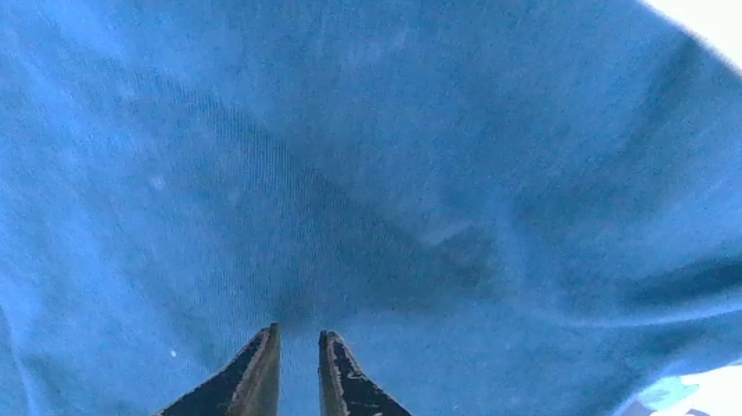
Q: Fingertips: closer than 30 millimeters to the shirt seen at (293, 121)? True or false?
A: false
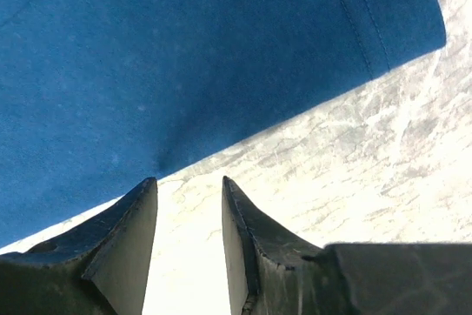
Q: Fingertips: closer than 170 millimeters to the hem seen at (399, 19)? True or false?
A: true
